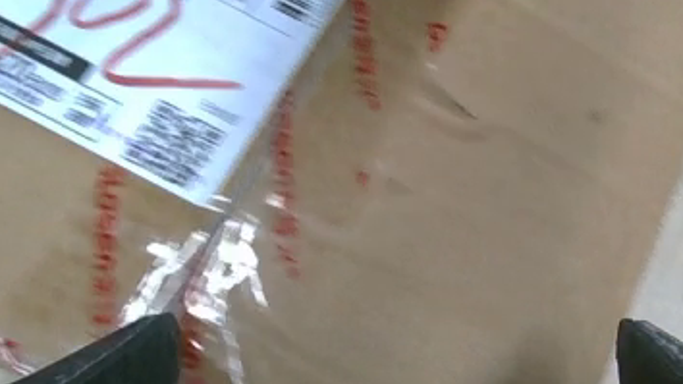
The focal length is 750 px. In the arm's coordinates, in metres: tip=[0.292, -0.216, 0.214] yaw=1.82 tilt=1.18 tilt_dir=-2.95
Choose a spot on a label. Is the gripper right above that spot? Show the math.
Label: at (143, 12)
Going straight down, the gripper lands at: (387, 349)
Error right in the image ≈ -0.060 m
Error up in the image ≈ 0.076 m
Image right, in the arm's axes = (cos(yaw), sin(yaw)) = (cos(1.82), sin(1.82)) = (-0.247, 0.969)
Image up, in the arm's axes = (-sin(yaw), cos(yaw)) = (-0.969, -0.247)
Move = error right × image right + error up × image up = -0.060 × (-0.247, 0.969) + 0.076 × (-0.969, -0.247) = (-0.059, -0.077) m
Goal = tip + move = (0.292, -0.216) + (-0.059, -0.077) = (0.233, -0.293) m
Length of the move = √((-0.059)² + (-0.077)²) = 0.097 m
Lined up (within 0.02 m)? 0.097 ≥ 0.02, so no
